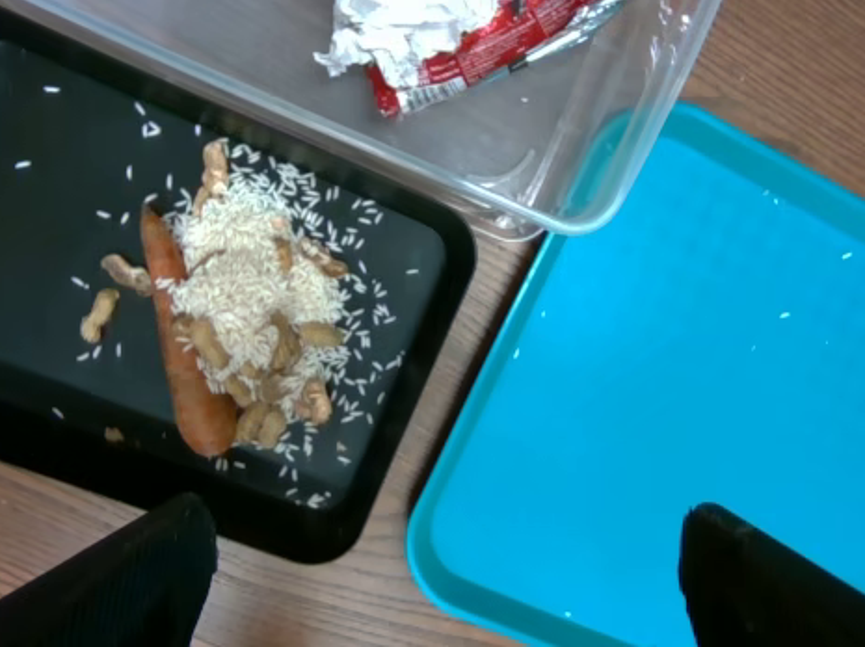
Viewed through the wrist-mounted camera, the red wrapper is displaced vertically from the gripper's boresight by 7.9 cm up.
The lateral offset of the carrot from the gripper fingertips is 11.7 cm to the left.
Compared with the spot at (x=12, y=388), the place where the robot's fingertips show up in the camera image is lower.
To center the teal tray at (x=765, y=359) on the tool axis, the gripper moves 18.3 cm to the right and 10.5 cm down.
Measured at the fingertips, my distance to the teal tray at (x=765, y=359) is 31.3 cm.
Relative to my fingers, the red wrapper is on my right.
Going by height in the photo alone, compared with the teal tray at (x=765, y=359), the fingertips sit lower.
